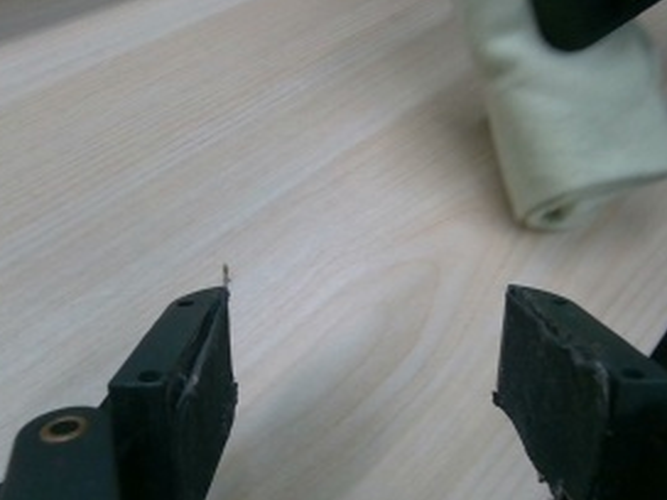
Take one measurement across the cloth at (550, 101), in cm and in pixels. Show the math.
True span ≈ 5.0 cm
Opposite edges: (490, 117), (658, 73)
Apparent span = sqrt((658 - 490)^2 + (117 - 73)^2) = 174 px
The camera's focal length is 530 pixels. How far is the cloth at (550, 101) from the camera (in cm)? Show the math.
Depth = focal length * true span / apparent span = 530 * 5.0 / 174 = 15.2 cm
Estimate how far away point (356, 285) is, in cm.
15.3
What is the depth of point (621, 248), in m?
0.177
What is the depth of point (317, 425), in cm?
13.1
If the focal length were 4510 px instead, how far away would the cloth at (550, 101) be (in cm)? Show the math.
Depth = focal length * true span / apparent span = 4510 * 5.0 / 174 = 129.6 cm
